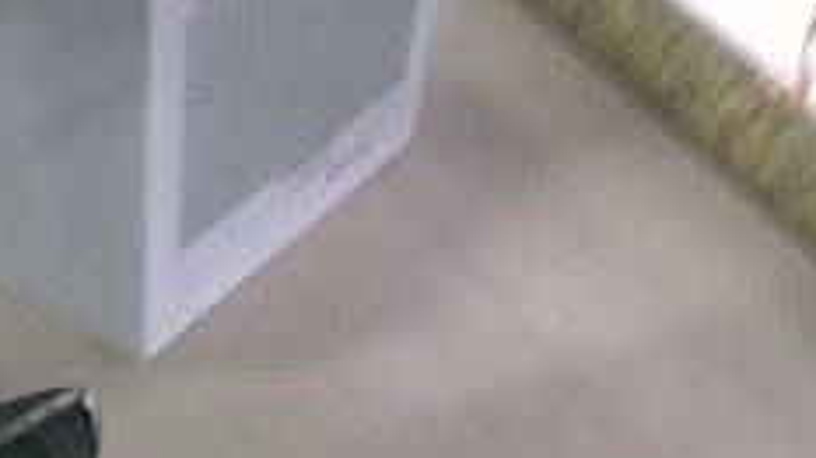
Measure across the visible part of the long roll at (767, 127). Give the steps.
Actual size ≈ 3.9 cm
Endpoints: (728, 175), (798, 91)
Apparent size = √((798 - 728)² + (175 - 91)²) = 109 px
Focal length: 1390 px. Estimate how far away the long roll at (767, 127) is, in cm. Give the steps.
Depth = focal length · actual size / apparent size = 1390 · 3.9 / 109 = 49.7 cm
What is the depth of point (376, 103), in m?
0.464
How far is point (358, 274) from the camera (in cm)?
45.3
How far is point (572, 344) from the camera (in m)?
0.441
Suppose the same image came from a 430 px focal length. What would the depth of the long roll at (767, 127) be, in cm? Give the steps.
Depth = focal length · actual size / apparent size = 430 · 3.9 / 109 = 15.4 cm
